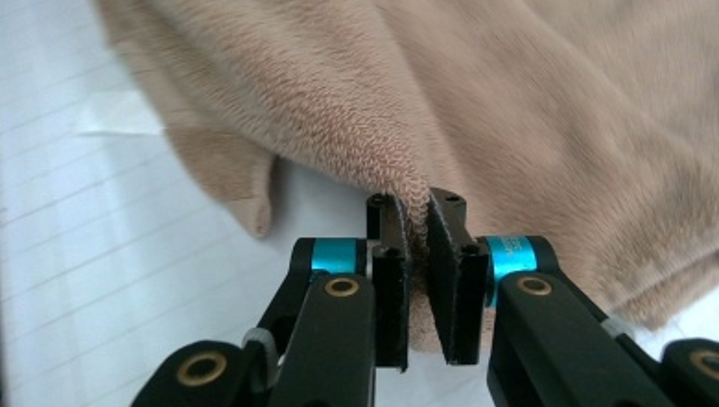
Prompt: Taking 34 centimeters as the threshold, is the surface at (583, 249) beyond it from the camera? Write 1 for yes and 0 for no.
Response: 0

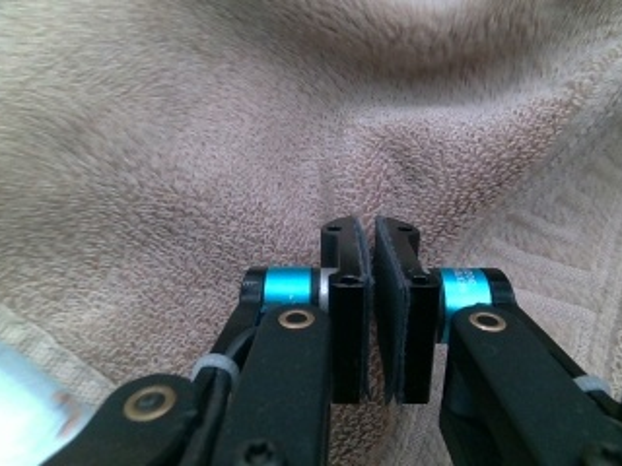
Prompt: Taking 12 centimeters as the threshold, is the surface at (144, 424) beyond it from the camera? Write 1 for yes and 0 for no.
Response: 0

